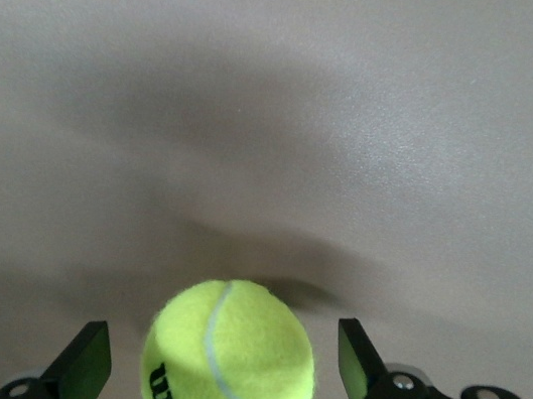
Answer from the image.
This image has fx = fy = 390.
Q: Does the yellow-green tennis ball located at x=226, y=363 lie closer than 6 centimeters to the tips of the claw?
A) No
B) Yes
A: B
